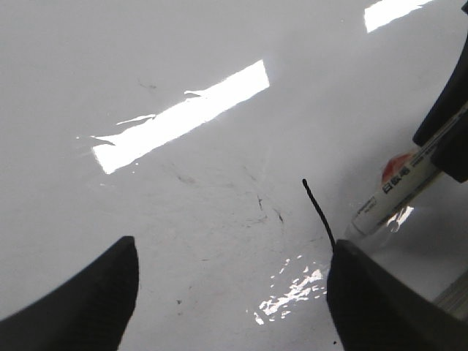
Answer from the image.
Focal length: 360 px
Prompt: what's the in-plane offset to the whiteboard at (183, 59) from the tool tip's line
A) left by 1.3 inches, up by 1.9 inches B) right by 1.3 inches, down by 1.9 inches C) right by 1.3 inches, up by 1.9 inches D) left by 1.3 inches, down by 1.9 inches
Response: A)

Prompt: Give the straight-line distance between the stroke at (319, 212) and the tool tip.
A) 28.4 inches B) 16.1 inches C) 5.2 inches D) 9.2 inches
Response: C)

Prompt: Robot self-check: advance 2.8 inches in gripper direction; still short of the whiteboard at (183, 59)?
A) Yes B) No
Response: A)

